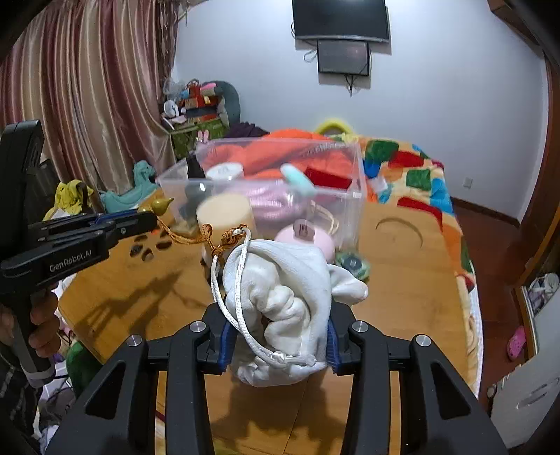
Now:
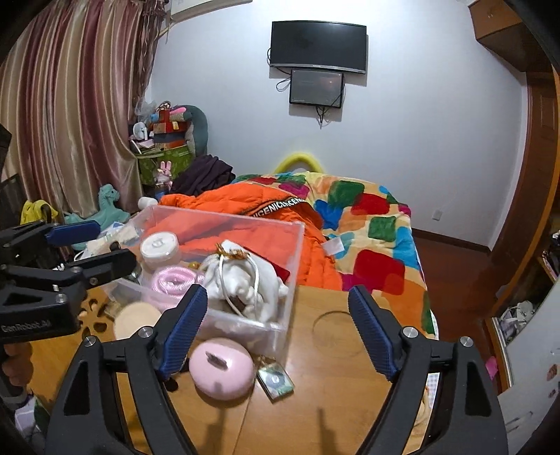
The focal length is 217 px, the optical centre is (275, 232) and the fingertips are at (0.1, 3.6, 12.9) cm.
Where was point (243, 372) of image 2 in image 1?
[328, 245]
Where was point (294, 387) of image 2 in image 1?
[369, 269]
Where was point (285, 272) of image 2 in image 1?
[347, 182]
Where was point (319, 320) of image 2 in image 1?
[380, 224]
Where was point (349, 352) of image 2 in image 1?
[410, 249]
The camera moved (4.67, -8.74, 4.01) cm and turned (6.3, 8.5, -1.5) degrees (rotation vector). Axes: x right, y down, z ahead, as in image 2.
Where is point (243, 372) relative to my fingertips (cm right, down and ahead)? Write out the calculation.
In image 1: (328, 245)
Lens distortion: too large to triangulate
Depth ≈ 15.8 cm
Right of the camera ≈ -2.8 cm
Down from the camera ≈ 12.2 cm
Offset = (right, down, depth) − fingertips = (-2.8, 12.2, 15.8) − (0.1, 3.6, 12.9) = (-2.9, 8.6, 2.9) cm
Between the fingers? no
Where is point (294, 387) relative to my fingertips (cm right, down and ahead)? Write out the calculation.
In image 1: (369, 269)
Lens distortion: too large to triangulate
Depth ≈ 16.9 cm
Right of the camera ≈ 1.8 cm
Down from the camera ≈ 14.9 cm
Offset = (right, down, depth) − fingertips = (1.8, 14.9, 16.9) − (0.1, 3.6, 12.9) = (1.7, 11.3, 4.0) cm
Between the fingers? no
